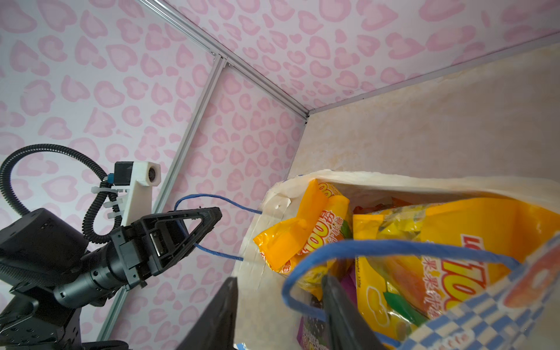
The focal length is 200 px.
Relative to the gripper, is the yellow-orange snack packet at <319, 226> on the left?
nope

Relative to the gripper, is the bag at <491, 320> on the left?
nope

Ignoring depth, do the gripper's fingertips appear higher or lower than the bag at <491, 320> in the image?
higher

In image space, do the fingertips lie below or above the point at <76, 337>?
above

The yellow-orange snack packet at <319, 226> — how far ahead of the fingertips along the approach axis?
137mm

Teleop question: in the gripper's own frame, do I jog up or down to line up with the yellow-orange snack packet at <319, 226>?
down

